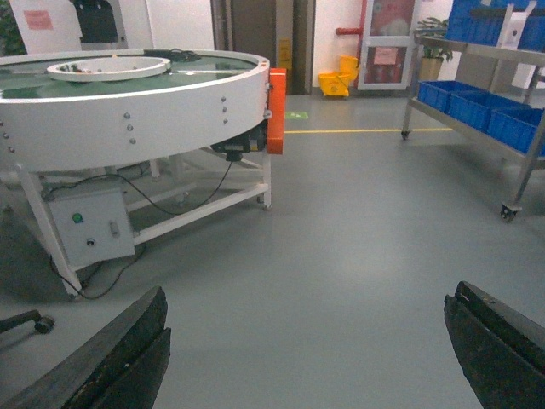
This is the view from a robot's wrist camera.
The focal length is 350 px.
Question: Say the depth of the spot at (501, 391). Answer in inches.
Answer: It's 3.1 in away.

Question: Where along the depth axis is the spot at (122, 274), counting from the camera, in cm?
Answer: 164.4 cm.

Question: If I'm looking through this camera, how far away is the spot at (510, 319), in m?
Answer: That's 0.092 m.

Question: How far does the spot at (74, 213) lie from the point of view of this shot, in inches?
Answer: About 51.5 in from the camera.

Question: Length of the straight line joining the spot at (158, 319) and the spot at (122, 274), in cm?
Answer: It's about 173.1 cm.

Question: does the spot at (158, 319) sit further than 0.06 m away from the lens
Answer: Yes.

